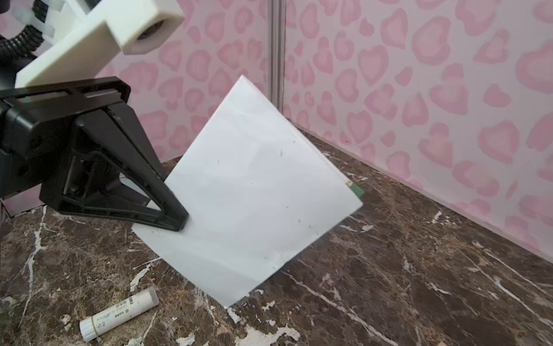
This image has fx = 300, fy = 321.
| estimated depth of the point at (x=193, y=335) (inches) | 15 |
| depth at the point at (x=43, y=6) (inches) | 6 |
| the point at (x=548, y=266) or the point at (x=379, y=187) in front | point at (x=548, y=266) |
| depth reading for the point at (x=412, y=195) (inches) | 24 |
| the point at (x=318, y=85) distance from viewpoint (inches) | 31 |
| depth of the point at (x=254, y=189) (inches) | 7 |
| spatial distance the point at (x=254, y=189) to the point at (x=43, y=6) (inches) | 6 |
